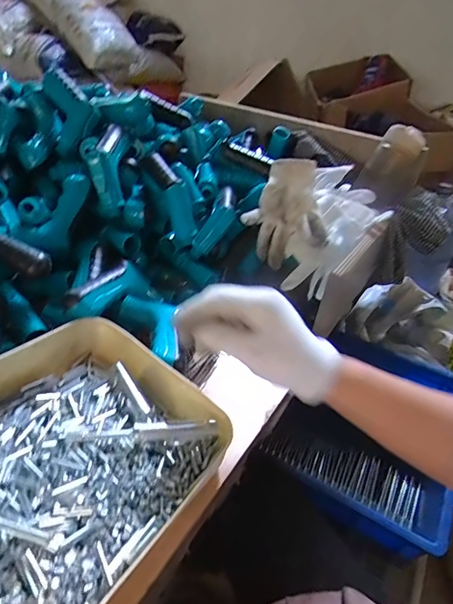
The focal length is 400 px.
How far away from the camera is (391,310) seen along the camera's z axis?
97.4 cm

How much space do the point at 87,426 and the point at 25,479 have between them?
0.242 ft

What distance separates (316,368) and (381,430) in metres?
0.087

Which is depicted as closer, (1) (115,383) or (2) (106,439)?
(2) (106,439)

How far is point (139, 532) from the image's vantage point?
11.43 inches

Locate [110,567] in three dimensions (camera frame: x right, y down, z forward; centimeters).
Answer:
(-7.8, 17.8, 26.6)

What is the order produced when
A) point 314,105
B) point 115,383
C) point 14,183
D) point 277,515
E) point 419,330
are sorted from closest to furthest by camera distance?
point 115,383, point 277,515, point 14,183, point 419,330, point 314,105

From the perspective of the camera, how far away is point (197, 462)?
0.349 metres

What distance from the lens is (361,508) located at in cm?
55.2

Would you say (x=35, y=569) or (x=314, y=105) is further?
(x=314, y=105)

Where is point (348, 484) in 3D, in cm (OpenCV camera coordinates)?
(20.6, 31.0, 67.4)

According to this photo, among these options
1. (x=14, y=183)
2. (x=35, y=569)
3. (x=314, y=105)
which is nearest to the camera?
(x=35, y=569)

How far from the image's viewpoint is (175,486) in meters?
0.322

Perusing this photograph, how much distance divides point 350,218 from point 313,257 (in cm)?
10.6

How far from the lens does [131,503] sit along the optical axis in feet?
1.013

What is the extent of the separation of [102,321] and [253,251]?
10.73 inches

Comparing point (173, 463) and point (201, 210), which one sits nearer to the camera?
point (173, 463)

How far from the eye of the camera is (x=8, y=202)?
0.547 meters

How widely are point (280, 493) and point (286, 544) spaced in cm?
5.9

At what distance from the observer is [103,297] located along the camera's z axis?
18.22 inches

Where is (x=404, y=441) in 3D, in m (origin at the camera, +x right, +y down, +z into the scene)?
(0.155, 0.122, 0.346)

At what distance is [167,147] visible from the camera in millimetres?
630

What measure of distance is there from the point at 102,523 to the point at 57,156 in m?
0.495
